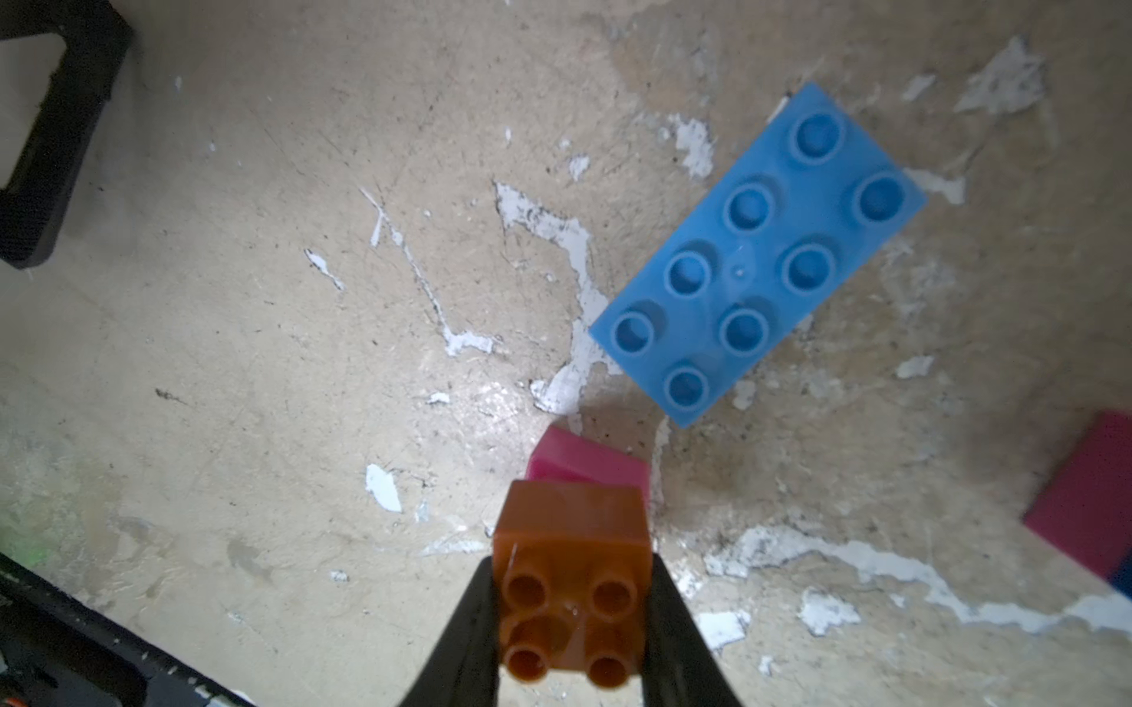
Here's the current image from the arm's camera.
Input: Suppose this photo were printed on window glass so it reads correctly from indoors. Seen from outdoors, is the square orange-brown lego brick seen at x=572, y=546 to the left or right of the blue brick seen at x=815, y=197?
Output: Right
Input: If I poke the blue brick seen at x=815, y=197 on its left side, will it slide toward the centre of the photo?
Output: No
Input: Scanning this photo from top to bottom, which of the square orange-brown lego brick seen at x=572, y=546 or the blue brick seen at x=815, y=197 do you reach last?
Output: The square orange-brown lego brick
